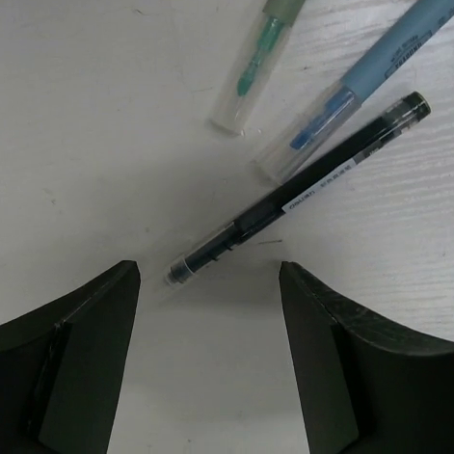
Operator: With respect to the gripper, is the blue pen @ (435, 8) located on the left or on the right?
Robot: Right, judging by the image.
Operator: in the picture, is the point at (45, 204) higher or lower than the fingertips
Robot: The point at (45, 204) is higher in the picture.
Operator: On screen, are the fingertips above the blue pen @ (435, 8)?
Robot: No.
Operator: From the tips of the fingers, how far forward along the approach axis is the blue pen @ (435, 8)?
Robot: Roughly 39 mm ahead of the tips.
